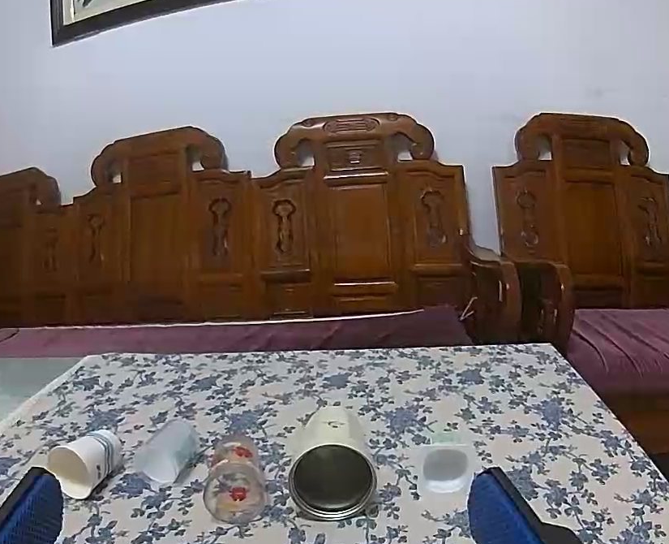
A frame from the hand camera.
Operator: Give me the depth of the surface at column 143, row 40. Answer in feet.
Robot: 5.4 feet.
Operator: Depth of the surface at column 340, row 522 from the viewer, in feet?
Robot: 1.5 feet.
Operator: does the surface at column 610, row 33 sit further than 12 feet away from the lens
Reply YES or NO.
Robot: NO.
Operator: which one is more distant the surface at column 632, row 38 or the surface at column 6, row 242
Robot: The surface at column 6, row 242.
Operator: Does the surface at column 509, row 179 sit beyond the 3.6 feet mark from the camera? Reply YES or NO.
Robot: YES.
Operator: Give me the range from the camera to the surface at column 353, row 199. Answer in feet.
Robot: 5.4 feet.
